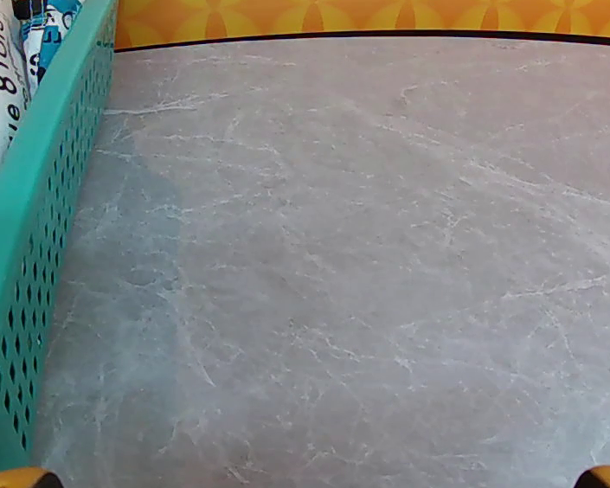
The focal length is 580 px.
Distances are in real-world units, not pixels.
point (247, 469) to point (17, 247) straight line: 11.3 cm
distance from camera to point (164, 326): 23.0 cm
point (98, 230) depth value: 26.8 cm
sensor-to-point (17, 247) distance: 11.7 cm
